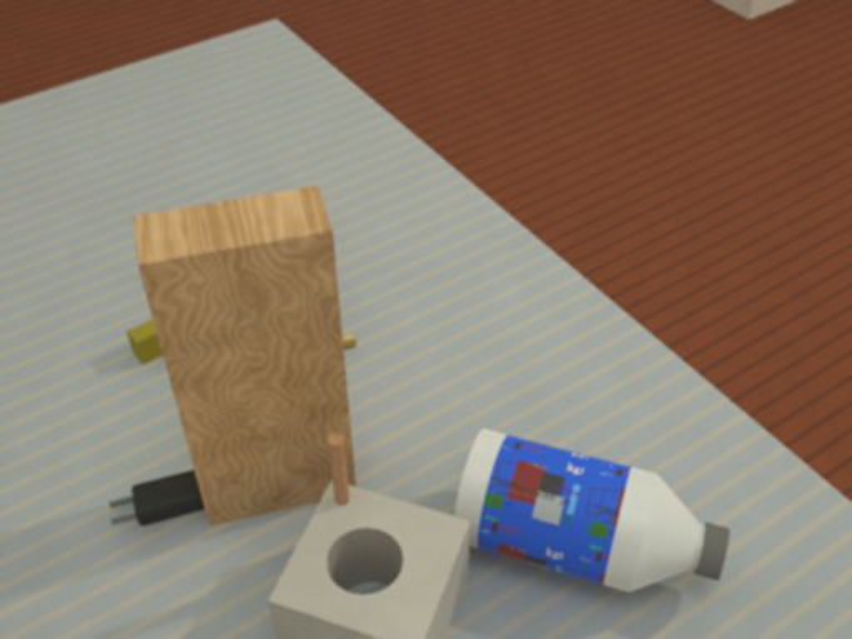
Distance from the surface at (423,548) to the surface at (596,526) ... 9.5 cm
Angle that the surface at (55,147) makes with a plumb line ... 90 degrees
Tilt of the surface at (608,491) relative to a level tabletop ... 6 degrees
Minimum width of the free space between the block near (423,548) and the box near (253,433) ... 2.7 cm
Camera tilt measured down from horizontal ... 44 degrees
